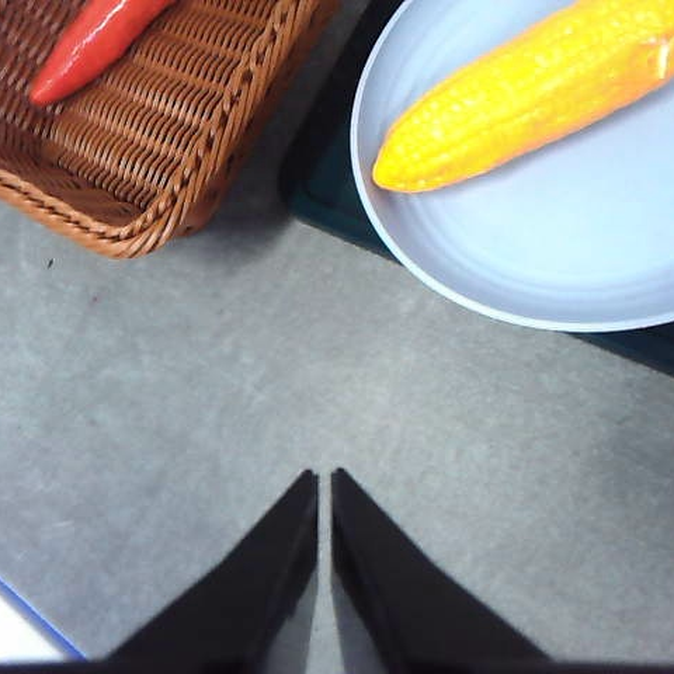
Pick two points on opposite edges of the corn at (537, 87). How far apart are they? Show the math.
Physical size ≈ 4.3 cm
Edge pixels: (513, 38), (563, 137)
Apparent size = √((563 − 513)² + (137 − 38)²) = 111 px
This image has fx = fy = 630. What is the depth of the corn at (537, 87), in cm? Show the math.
Distance from the camera = focal length × physical size / apparent size = 630 × 4.3 / 111 = 24.4 cm
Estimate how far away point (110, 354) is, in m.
0.33
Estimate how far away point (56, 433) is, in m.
0.33
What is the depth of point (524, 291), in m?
0.26
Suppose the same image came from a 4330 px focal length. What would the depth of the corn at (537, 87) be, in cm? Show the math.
Distance from the camera = focal length × physical size / apparent size = 4330 × 4.3 / 111 = 167.7 cm
